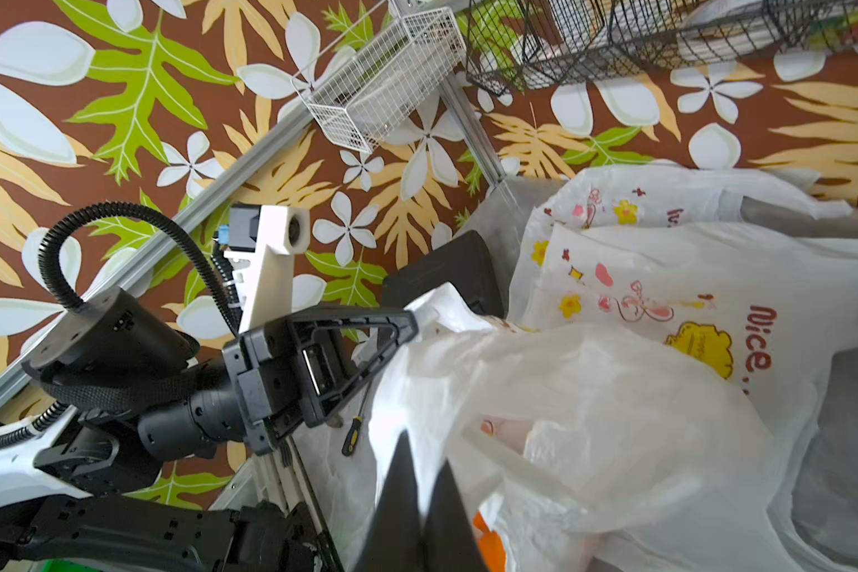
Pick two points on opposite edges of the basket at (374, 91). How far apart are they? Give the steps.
Real size ≈ 29.1 cm
Edge pixels: (317, 122), (461, 40)
Size in pixels = √((461 − 317)² + (122 − 40)²) = 166 px
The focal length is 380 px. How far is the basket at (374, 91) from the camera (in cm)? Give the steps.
Distance = focal length × real size / size in pixels = 380 × 29.1 / 166 = 66.6 cm
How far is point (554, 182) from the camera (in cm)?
81.2
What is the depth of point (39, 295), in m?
0.547
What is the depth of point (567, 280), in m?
0.541
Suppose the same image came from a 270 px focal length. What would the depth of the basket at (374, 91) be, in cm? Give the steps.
Distance = focal length × real size / size in pixels = 270 × 29.1 / 166 = 47.3 cm
